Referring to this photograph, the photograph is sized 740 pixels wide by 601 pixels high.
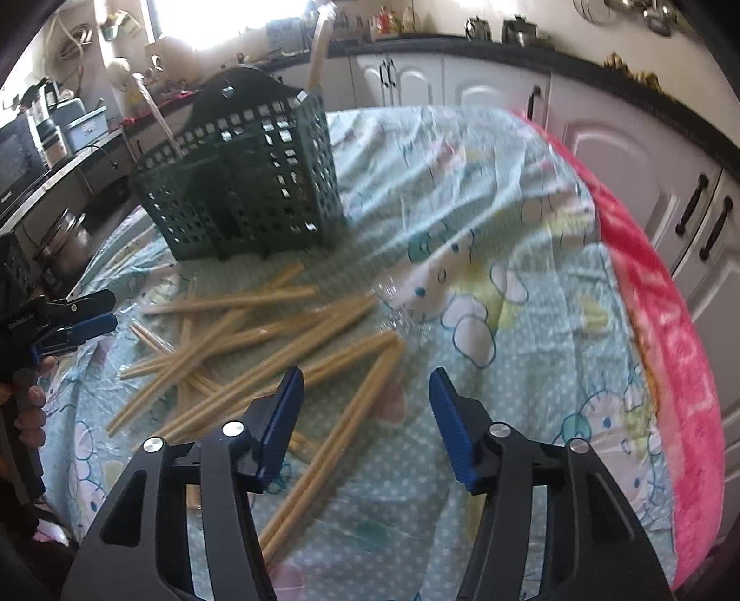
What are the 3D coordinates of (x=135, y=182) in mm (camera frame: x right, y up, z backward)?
(-207, 106, -172)

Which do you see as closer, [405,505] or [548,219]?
[405,505]

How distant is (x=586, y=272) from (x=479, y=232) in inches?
3.80

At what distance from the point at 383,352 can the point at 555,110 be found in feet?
2.00

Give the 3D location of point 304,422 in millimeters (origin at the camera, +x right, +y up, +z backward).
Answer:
(-35, -65, -140)

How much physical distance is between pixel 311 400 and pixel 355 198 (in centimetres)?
20.0

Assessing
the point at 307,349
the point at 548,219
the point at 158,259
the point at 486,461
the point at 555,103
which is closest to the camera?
the point at 486,461

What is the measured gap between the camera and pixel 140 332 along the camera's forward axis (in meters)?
0.18

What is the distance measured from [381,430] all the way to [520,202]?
0.22 m

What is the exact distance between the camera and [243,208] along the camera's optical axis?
7.78 inches

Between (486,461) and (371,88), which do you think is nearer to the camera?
(486,461)

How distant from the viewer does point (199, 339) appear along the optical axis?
163mm

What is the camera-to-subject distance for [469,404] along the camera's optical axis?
91 mm

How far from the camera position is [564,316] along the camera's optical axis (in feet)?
0.53

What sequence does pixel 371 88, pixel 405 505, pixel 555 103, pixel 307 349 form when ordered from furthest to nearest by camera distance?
pixel 371 88, pixel 555 103, pixel 307 349, pixel 405 505

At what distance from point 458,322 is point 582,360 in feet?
0.28

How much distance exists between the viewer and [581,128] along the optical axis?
1.183 feet

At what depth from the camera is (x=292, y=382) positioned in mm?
103

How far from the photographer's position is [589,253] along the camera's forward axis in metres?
0.19

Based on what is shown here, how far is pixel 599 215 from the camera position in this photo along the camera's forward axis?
21.0 centimetres

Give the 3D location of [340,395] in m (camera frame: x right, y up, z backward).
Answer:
(-0.016, -0.052, -0.148)

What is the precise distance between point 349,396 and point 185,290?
18.2 centimetres

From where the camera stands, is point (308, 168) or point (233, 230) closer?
point (308, 168)
